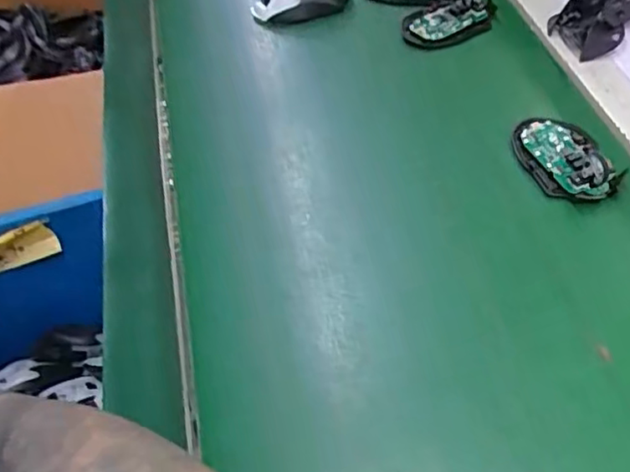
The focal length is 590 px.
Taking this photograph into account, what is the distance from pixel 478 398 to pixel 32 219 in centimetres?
63.6

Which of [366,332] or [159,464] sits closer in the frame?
[159,464]

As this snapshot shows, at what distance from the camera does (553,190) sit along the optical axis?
492 millimetres

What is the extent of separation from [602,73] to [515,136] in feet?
0.48

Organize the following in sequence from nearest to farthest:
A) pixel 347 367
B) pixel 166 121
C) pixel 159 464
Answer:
1. pixel 159 464
2. pixel 347 367
3. pixel 166 121

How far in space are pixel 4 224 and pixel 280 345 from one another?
512mm

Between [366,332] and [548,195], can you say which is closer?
[366,332]

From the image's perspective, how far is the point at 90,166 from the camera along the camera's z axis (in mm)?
964

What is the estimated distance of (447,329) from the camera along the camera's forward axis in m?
0.40

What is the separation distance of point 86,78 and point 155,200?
1.445 ft

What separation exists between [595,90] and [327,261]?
342 mm

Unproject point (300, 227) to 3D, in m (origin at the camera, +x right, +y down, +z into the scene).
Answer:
(-0.009, -0.005, 0.498)

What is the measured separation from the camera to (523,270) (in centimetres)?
41.5

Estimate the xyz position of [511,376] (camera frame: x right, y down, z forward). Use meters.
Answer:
(0.132, 0.094, 0.372)

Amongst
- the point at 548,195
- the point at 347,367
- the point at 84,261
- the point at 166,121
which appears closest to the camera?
the point at 347,367

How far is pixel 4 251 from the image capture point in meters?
0.81

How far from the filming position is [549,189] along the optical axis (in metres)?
0.49

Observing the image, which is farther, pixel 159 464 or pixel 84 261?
pixel 84 261

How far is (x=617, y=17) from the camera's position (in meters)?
0.64

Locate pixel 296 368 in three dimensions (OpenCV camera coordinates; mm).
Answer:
(-12, 95, 414)

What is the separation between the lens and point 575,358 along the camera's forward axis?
37.9 centimetres

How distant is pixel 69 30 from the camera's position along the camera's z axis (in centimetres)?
114.9

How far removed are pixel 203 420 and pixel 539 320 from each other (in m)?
0.24
